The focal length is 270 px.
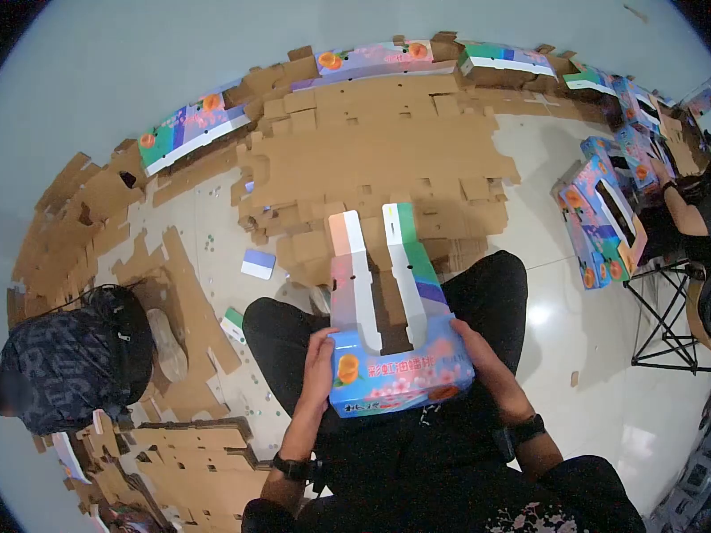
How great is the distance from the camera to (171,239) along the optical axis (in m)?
0.898

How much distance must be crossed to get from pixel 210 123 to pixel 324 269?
66.1cm

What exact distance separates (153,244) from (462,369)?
45.38 inches

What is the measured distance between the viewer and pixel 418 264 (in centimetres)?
64.5

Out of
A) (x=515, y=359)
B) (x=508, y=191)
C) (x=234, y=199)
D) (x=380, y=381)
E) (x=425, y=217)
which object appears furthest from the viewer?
(x=234, y=199)

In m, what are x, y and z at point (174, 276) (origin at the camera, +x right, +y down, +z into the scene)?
(-0.682, 0.029, 0.868)

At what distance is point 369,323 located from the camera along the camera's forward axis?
523mm

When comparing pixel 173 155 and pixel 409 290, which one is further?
pixel 173 155

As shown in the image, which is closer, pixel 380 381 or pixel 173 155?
pixel 380 381

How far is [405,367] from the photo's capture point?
1.417 feet

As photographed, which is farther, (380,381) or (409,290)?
(409,290)

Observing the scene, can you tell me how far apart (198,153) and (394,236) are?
905mm

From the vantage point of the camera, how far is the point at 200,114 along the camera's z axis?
0.735m

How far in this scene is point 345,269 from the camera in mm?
671

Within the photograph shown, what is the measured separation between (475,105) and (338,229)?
0.691 m

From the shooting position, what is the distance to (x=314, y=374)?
0.422 m

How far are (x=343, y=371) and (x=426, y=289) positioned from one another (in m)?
0.257

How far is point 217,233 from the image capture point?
2.917 feet

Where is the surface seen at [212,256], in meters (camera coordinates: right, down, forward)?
(-0.505, -0.042, 0.875)

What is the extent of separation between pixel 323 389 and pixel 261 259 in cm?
56.1

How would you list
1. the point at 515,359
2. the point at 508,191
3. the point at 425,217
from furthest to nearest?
the point at 508,191 → the point at 425,217 → the point at 515,359

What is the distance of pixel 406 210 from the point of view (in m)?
0.720

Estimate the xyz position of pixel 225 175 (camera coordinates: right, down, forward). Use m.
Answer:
(-0.495, -0.353, 0.921)
